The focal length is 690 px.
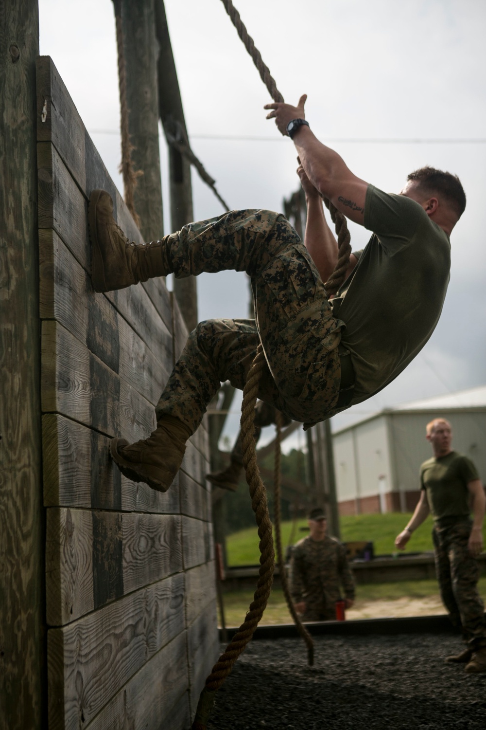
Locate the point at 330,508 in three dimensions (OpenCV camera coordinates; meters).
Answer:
(1.41, 2.31, 11.13)

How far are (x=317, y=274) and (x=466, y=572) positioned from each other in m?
3.58

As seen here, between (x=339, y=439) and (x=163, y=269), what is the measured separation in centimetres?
2304

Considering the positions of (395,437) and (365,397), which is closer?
(365,397)

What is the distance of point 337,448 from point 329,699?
21.8m

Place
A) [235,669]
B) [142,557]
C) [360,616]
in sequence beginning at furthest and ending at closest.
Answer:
[360,616] → [235,669] → [142,557]

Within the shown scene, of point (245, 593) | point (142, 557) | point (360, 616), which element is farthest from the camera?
point (245, 593)

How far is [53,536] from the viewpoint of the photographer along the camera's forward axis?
1.38 meters

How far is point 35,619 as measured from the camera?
1331 millimetres

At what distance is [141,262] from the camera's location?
6.69 feet

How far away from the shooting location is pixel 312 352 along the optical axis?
2090 millimetres

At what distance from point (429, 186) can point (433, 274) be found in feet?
1.38

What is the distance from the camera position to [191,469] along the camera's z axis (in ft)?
11.4

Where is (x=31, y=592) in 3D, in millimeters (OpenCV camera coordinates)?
(-410, 439, 1339)

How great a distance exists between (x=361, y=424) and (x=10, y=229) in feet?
69.9

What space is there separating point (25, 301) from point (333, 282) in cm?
118

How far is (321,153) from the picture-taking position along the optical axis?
2.20m

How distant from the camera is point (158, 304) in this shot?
9.54ft

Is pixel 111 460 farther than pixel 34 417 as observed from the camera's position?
Yes

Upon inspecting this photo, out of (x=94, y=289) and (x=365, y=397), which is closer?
(x=94, y=289)

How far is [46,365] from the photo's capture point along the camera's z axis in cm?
146

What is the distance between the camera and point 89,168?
193 cm

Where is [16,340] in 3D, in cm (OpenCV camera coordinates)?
(-47, -5, 144)
